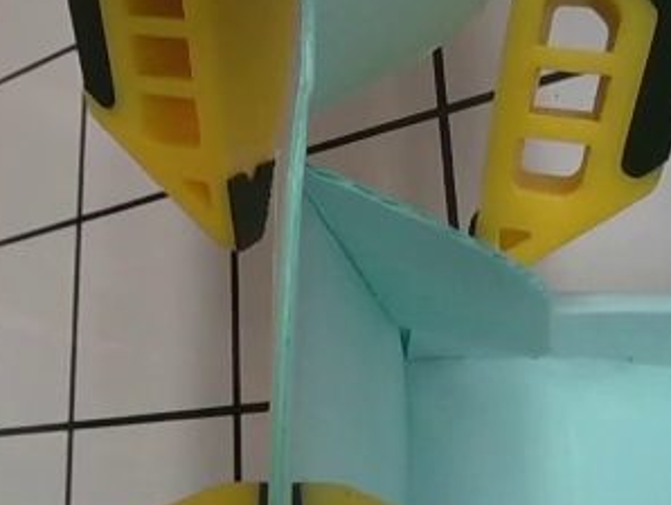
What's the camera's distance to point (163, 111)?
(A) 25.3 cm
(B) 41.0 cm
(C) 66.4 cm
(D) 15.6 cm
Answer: (D) 15.6 cm
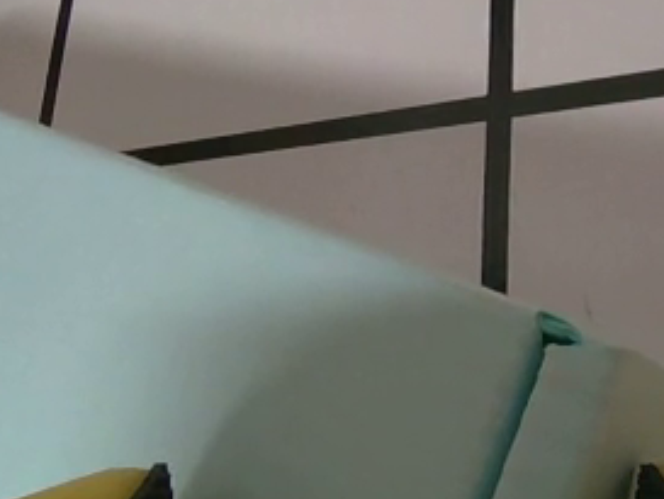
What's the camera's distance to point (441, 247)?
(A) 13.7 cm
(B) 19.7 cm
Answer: (A) 13.7 cm
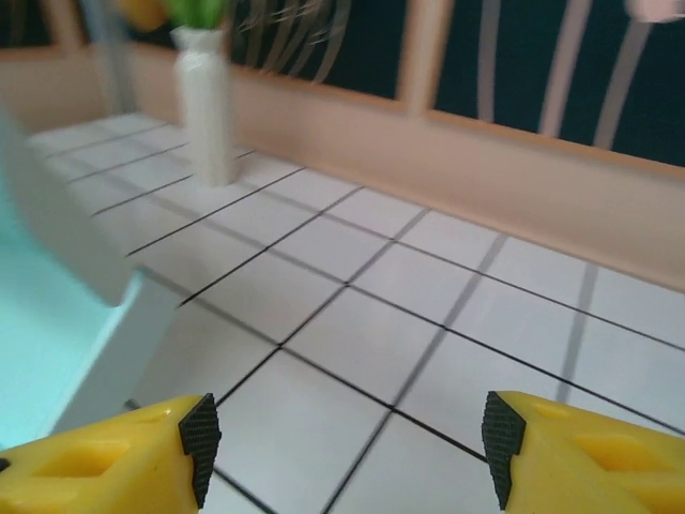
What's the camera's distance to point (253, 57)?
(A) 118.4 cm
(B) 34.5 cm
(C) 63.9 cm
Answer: (C) 63.9 cm
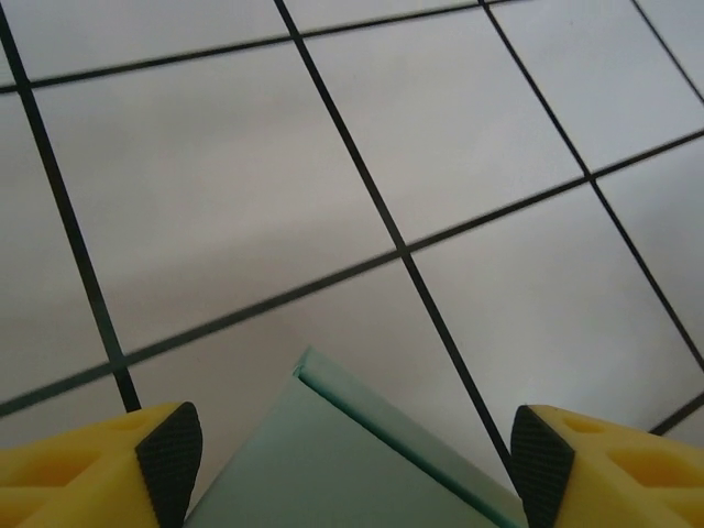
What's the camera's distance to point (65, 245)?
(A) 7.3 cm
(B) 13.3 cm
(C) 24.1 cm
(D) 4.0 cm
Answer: (B) 13.3 cm
